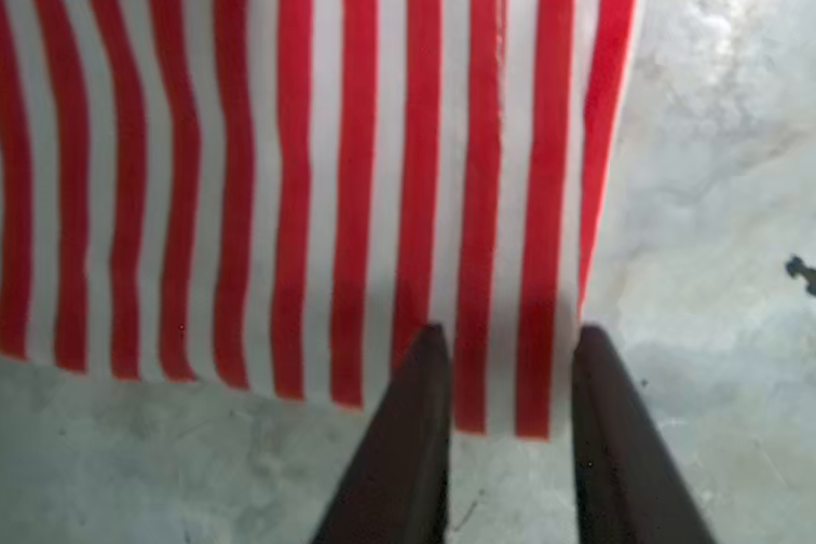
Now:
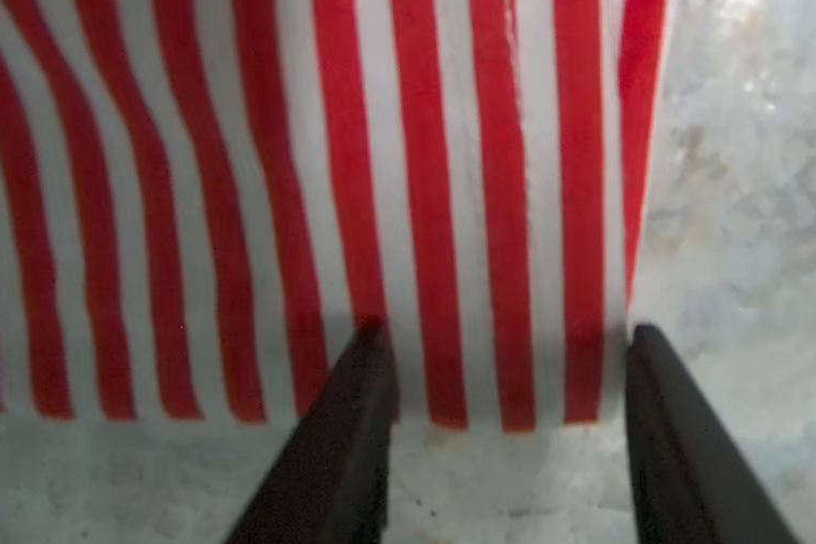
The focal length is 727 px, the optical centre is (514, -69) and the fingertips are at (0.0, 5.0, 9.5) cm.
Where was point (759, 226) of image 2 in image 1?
[691, 126]
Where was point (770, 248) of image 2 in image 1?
[702, 149]
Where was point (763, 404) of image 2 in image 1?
[698, 308]
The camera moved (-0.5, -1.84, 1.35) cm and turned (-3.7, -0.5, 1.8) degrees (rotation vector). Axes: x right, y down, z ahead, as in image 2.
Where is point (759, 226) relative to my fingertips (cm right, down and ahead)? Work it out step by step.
In image 1: (691, 126)
Lens distortion: small
Corrected for the turn = (691, 126) rotated by (3.7, 0.5, -1.8) degrees = (700, 71)
Disparity in y = 71 - 226 = -155 px
Pixels from centre = 71 - (-69) = 140 px
Depth = (focal length · move down - pixels from centre · move ahead) / disparity = (727 · (-1.84) - 140 · 1.35) / (-155) = (-1337.68 - 189) / (-155) = -1526.68 / (-155) = 9.8 cm
Right of the camera ≈ 3.3 cm
Down from the camera ≈ 3.8 cm
From the fingertips = (right, down, depth) - fingertips = (3.3, 3.8, 9.8) - (0.0, 5.0, 9.5) = (3.3, -1.2, 0.3) cm
Would closing now pinch that exact spot? maybe
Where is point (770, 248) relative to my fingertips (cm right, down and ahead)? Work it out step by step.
In image 1: (702, 149)
Lens distortion: small
Corrected for the turn = (702, 149) rotated by (3.7, 0.5, -1.8) degrees = (712, 93)
Disparity in y = 93 - 248 = -155 px
Pixels from centre = 93 - (-69) = 162 px
Depth = (focal length · move down - pixels from centre · move ahead) / disparity = (727 · (-1.84) - 162 · 1.35) / (-155) = (-1337.68 - 218.7) / (-155) = -1556.38 / (-155) = 10.0 cm
Right of the camera ≈ 3.6 cm
Down from the camera ≈ 4.1 cm
From the fingertips = (right, down, depth) - fingertips = (3.6, 4.1, 10.0) - (0.0, 5.0, 9.5) = (3.6, -0.9, 0.5) cm
Would closing now pinch that exact spot? maybe
